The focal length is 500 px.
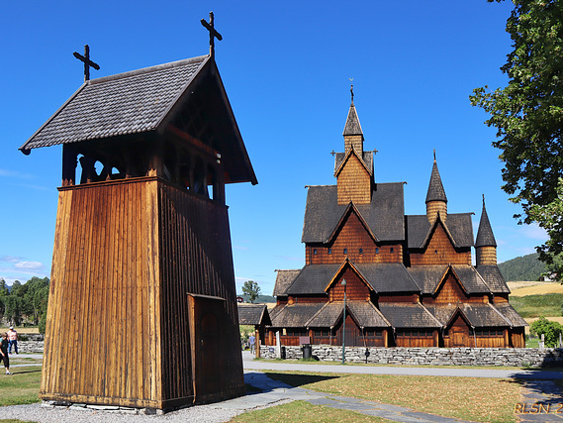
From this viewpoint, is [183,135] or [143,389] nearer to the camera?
[143,389]

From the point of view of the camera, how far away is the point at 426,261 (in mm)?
44354

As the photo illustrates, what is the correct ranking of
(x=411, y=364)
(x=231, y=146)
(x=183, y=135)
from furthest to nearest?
(x=411, y=364) > (x=231, y=146) > (x=183, y=135)

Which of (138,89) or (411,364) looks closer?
(138,89)

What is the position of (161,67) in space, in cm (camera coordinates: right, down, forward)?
(-393, -471, 1661)

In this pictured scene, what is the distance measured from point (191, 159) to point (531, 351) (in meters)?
24.1

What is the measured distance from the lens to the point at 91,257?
1432 centimetres

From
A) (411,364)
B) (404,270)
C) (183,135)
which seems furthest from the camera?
(404,270)

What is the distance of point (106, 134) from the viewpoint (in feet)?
46.2

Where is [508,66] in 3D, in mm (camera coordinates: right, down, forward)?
(8400, -5357, 18565)

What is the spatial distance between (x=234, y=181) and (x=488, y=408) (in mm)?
11239

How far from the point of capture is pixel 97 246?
14300 mm

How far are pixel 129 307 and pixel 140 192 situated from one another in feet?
10.2

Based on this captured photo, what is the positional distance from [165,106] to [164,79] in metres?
2.08

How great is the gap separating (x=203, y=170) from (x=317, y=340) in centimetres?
2535

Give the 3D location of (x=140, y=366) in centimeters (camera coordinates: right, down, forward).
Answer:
(-358, 393, 1291)

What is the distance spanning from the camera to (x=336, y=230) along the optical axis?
143ft

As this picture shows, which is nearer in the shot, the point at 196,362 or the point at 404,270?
the point at 196,362

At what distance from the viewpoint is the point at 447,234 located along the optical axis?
145 ft

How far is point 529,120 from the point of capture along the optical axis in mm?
15669

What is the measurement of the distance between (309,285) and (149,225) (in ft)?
96.4

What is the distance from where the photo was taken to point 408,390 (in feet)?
59.7

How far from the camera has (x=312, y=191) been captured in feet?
159
